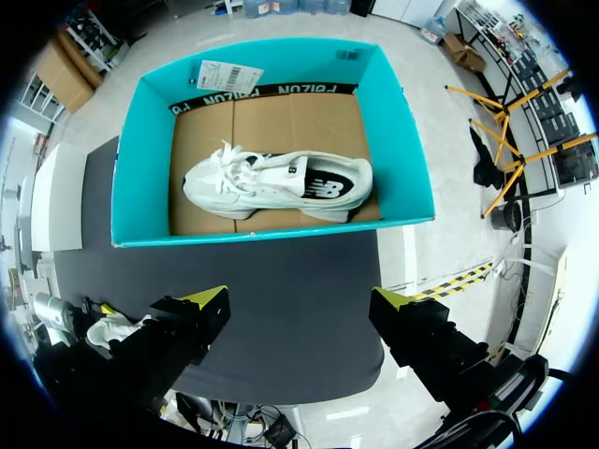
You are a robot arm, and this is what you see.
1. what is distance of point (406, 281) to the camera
~43.7 in
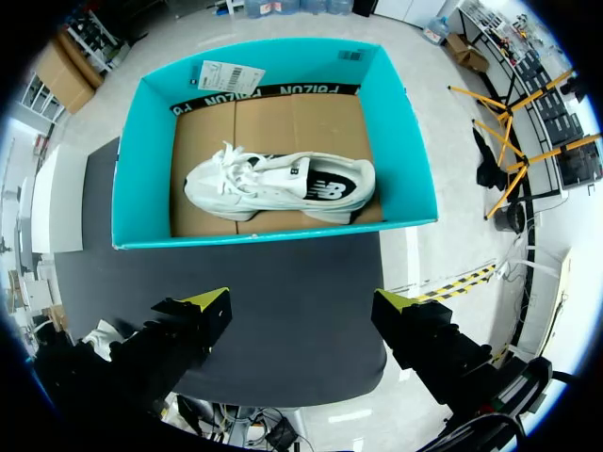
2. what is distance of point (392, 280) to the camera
~43.6 in
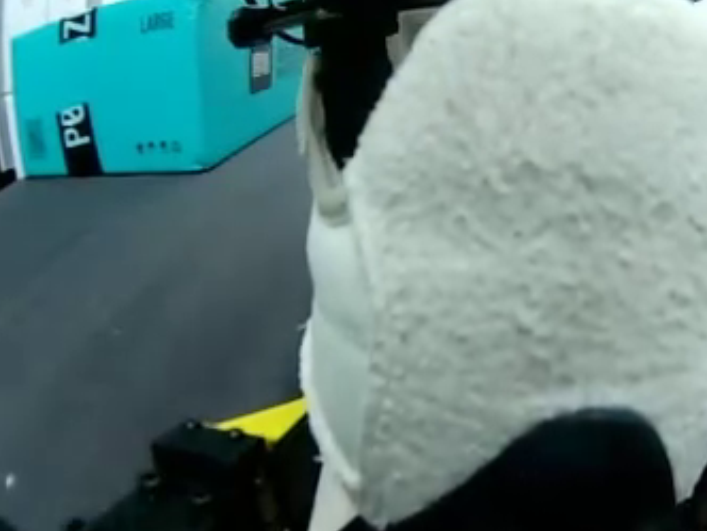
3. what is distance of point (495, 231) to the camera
~1.9 in
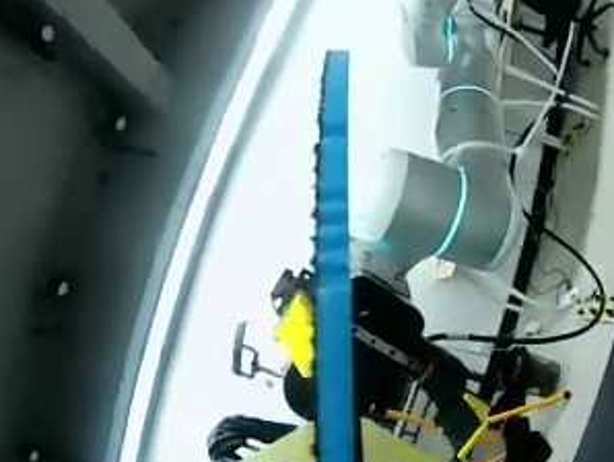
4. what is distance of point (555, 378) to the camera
~80.6 in
